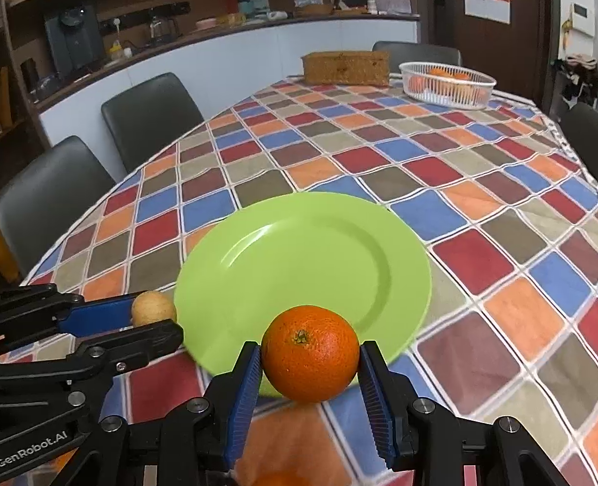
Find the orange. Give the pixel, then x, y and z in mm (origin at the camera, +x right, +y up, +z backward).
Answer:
[310, 354], at (4, -40, -102)

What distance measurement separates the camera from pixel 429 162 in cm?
39.9

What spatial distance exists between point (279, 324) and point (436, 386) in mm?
137

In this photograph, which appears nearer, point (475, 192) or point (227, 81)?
point (475, 192)

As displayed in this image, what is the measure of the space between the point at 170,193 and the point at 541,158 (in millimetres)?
646

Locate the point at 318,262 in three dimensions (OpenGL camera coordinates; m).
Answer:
(0.017, -0.018, -0.271)

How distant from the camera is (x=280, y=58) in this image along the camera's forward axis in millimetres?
1722

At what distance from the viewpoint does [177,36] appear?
1298 mm

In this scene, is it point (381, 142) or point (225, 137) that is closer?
point (381, 142)

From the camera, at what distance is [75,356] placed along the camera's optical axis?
0.088m

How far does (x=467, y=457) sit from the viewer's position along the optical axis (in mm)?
57

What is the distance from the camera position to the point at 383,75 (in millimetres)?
740

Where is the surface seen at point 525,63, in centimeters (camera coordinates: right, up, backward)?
(158.1, 134.8, -138.4)

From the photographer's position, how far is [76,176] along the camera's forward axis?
0.684m

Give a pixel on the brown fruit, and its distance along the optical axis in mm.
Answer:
(153,307), 145 mm

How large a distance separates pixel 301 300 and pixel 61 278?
1.157ft

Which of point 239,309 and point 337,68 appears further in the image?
point 337,68

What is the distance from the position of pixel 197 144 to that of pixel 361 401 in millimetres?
563

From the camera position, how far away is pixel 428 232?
0.946ft
